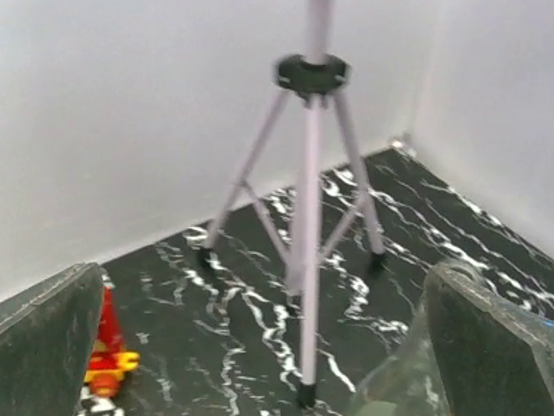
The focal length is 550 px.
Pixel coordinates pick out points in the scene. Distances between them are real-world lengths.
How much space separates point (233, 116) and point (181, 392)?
33.7 cm

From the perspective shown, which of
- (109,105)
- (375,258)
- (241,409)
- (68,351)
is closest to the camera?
(68,351)

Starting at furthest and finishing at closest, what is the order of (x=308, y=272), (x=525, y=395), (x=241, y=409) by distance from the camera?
(x=241, y=409)
(x=308, y=272)
(x=525, y=395)

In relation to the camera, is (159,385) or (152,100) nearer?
(159,385)

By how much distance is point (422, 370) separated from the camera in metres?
0.34

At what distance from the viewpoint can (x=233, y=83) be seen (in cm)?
67.4

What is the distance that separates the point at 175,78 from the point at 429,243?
396 mm

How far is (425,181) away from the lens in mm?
854

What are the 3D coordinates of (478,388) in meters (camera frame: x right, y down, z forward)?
(0.042, 0.037, 0.114)

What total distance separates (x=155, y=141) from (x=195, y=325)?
0.22 meters

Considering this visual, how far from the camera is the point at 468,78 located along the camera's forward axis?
2.596 ft

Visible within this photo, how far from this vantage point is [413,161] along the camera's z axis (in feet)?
2.93

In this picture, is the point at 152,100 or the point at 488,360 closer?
the point at 488,360

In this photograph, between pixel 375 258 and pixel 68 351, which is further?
pixel 375 258

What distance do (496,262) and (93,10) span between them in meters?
0.57

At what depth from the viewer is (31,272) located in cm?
65.8

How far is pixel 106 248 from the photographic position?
0.70 meters

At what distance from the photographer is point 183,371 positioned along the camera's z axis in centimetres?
58.7

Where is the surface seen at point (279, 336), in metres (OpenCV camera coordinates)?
(0.003, 0.145, 0.626)

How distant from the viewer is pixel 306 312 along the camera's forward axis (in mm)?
524

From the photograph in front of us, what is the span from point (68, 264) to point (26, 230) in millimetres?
79

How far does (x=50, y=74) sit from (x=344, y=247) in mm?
414

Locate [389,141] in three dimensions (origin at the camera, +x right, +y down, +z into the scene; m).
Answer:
(0.189, -0.111, 0.927)
